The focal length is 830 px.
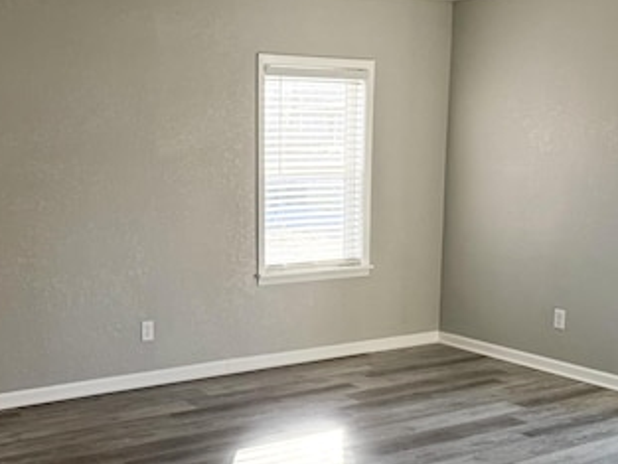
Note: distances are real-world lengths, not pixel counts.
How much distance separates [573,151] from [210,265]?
8.06 ft

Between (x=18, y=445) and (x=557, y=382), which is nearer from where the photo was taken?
(x=18, y=445)

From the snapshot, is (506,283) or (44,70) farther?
(506,283)

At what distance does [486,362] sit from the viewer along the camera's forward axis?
19.5 ft

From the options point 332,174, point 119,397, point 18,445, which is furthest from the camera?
point 332,174

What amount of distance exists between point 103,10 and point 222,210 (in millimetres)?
1398

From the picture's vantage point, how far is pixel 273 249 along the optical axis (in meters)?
5.66

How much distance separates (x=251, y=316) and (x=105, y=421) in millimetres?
1399

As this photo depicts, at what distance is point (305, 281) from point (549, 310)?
1.67 metres

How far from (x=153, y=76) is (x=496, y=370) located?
300 centimetres

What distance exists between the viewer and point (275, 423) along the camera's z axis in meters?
4.49

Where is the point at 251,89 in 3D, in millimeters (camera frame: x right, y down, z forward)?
(-377, -912, 5436)

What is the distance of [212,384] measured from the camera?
17.2 ft

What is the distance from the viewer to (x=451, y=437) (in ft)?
14.2

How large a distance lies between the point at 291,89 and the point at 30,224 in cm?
198

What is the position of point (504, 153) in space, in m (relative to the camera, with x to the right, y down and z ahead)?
(1.37, -0.55, 6.01)

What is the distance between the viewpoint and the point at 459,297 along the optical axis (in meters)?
6.41

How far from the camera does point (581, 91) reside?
5.47 meters

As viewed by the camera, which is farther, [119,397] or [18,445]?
[119,397]

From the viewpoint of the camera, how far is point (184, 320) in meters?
5.27

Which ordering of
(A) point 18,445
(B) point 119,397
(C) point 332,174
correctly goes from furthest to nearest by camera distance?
1. (C) point 332,174
2. (B) point 119,397
3. (A) point 18,445

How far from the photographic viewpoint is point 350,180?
5.97 metres

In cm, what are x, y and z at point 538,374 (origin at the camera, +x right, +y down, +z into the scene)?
(153, 96, 564)
